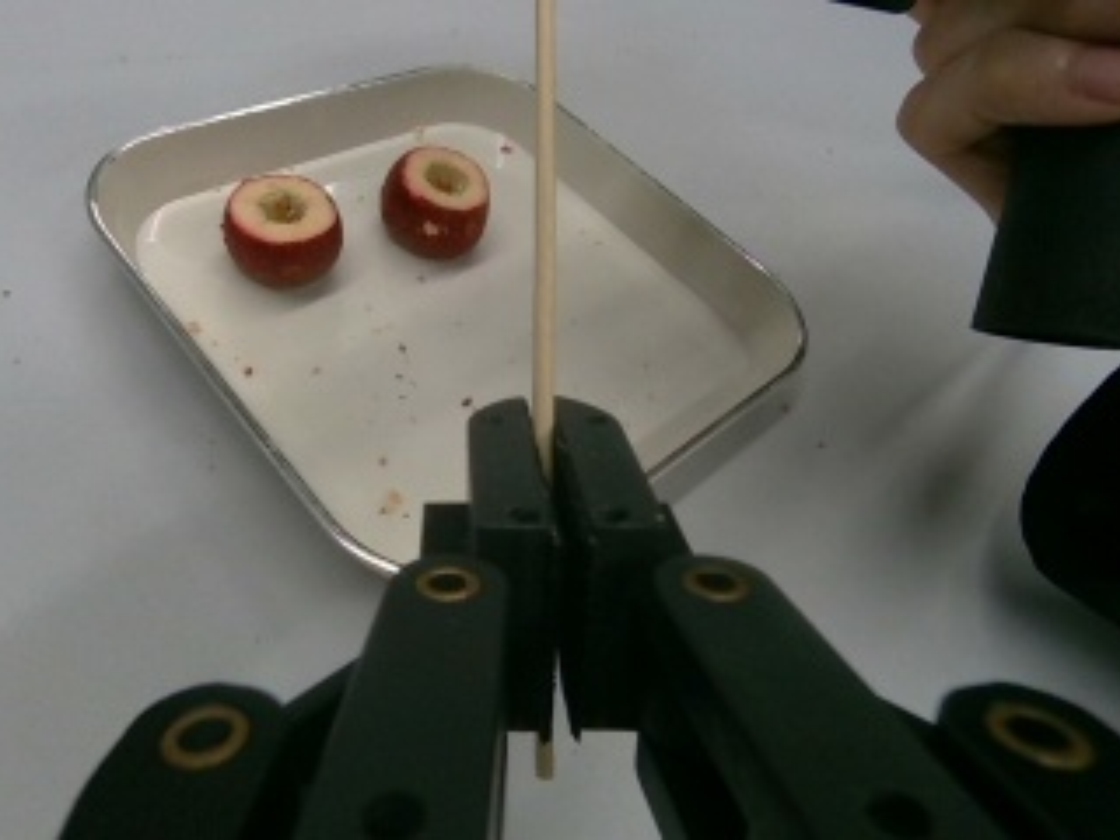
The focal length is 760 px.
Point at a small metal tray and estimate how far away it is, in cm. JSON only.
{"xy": [351, 362], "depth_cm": 18.6}
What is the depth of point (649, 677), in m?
0.07
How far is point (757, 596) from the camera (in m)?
0.07
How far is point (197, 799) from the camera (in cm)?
5.0
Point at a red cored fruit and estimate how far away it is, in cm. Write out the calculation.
Position in the image: (281, 218)
Edge pixels: (225, 232), (341, 232)
Apparent span = 341 − 225 = 116 px
Actual span ≈ 2.8 cm
Distance = focal length × actual span / apparent span = 760 × 2.8 / 116 = 18.3 cm
